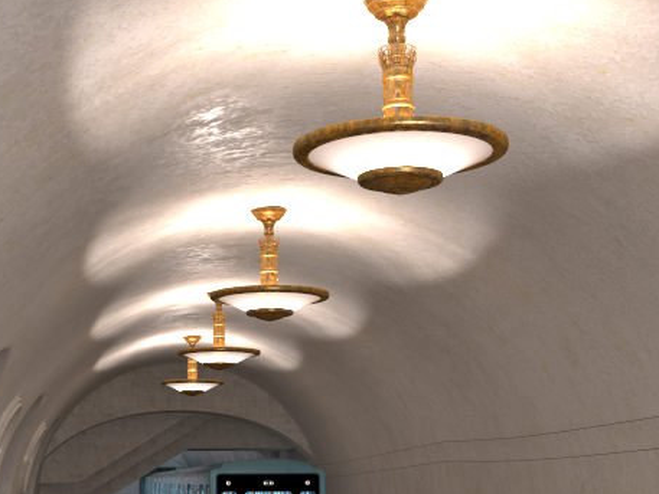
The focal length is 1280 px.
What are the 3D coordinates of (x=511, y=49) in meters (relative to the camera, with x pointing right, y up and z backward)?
(0.94, 1.02, -6.79)

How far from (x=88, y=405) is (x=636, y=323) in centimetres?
1683

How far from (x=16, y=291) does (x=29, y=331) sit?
85.9 inches

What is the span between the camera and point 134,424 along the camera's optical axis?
2535cm

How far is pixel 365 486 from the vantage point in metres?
20.6

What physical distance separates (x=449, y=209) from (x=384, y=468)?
9.90 metres

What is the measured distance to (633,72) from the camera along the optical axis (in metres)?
6.61

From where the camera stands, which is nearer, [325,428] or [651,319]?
[651,319]

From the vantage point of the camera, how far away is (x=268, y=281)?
1072cm

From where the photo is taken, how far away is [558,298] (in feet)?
33.0

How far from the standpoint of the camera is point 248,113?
7.83m

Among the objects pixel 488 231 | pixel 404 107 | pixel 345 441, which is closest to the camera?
pixel 404 107

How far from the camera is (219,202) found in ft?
33.9

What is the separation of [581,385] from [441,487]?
5646 millimetres

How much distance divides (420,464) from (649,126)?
10.5 m

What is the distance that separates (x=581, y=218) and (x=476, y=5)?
2.72m

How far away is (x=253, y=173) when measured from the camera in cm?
952

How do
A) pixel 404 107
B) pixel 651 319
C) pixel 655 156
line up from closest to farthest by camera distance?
pixel 404 107 < pixel 655 156 < pixel 651 319

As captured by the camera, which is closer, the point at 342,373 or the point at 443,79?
the point at 443,79

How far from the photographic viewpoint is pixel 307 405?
887 inches

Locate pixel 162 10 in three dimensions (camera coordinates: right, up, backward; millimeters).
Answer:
(-723, 1019, -5529)

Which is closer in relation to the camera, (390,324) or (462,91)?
(462,91)

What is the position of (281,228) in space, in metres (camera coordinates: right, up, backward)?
(-0.44, 0.17, -11.69)
